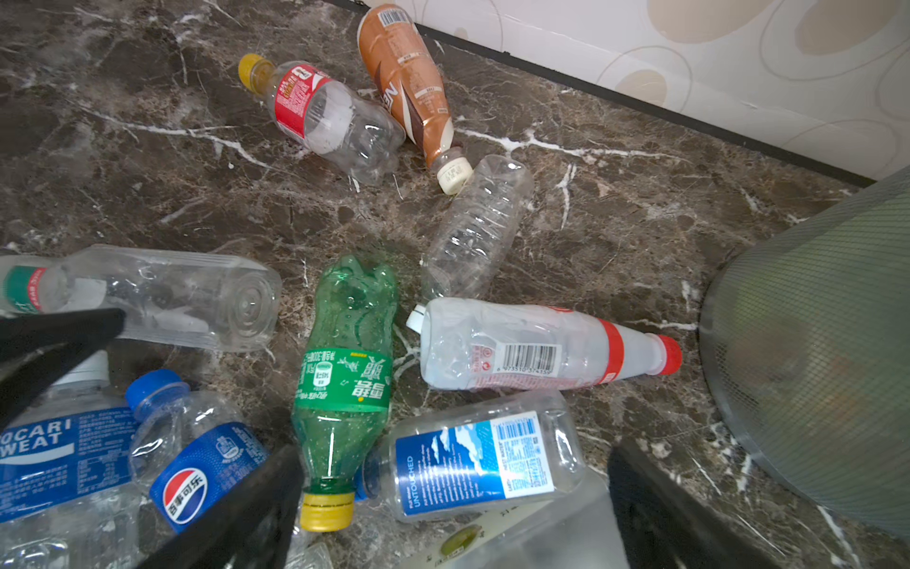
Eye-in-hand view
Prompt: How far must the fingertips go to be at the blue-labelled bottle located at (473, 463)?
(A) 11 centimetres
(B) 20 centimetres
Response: (A)

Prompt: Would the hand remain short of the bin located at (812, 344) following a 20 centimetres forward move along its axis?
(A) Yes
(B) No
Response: (B)

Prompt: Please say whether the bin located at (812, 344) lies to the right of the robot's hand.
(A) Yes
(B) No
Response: (A)

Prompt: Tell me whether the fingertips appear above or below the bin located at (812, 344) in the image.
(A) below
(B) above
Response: (A)

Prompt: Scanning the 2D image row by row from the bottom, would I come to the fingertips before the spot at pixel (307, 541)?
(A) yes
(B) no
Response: (B)

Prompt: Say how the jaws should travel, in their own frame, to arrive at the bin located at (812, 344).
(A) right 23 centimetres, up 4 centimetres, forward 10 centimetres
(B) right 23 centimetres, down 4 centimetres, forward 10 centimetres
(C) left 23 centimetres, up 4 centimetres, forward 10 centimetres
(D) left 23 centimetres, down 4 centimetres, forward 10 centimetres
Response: (B)

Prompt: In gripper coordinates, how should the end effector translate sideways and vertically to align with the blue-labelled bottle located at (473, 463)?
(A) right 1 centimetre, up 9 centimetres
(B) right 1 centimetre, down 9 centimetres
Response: (B)

